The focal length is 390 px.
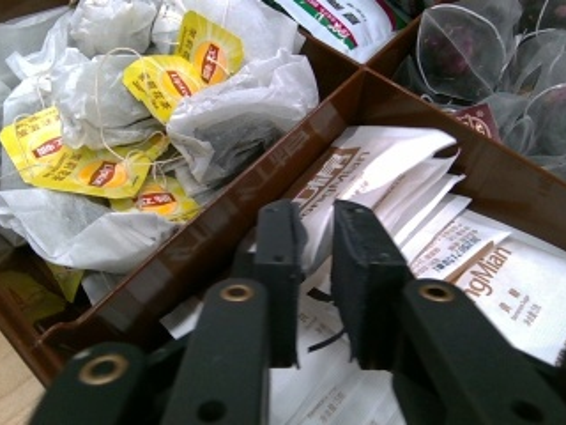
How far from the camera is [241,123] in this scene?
0.126 m

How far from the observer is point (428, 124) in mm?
133

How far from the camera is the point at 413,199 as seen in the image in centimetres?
12.7

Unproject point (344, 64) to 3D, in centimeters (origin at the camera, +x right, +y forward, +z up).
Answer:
(2.2, 13.9, 5.3)

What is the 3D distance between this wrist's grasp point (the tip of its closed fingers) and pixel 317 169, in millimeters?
39

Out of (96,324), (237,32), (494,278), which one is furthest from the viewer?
(237,32)

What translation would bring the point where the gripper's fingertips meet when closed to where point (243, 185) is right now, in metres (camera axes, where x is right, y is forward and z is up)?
(-0.020, 0.001, 0.016)

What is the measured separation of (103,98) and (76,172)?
0.026 meters

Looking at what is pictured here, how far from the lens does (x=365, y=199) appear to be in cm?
11.9

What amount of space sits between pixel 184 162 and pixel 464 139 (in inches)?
3.80

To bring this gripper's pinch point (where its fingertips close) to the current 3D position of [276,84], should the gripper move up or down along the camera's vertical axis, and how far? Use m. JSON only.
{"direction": "up", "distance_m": 0.049}

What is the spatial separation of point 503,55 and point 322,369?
13.8 cm

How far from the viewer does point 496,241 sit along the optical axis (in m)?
0.122

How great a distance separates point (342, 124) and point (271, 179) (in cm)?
4.0

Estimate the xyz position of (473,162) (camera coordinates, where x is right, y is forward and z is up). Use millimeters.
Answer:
(64, 129, 17)

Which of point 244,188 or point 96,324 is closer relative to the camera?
point 96,324

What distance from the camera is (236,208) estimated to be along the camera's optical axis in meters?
0.119

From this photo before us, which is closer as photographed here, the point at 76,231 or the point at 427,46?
the point at 76,231

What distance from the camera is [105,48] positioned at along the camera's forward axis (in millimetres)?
139

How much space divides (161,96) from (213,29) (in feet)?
0.115

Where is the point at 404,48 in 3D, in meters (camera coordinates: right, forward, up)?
(0.048, 0.152, 0.065)

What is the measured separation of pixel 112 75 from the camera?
0.423 ft

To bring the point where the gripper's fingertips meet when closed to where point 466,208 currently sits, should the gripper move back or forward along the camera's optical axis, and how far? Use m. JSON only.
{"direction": "forward", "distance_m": 0.025}

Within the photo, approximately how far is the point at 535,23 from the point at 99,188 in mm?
191

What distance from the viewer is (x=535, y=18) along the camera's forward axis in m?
0.170

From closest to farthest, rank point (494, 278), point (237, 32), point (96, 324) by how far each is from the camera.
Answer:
point (96, 324) < point (494, 278) < point (237, 32)

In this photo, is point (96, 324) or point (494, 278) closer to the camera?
point (96, 324)
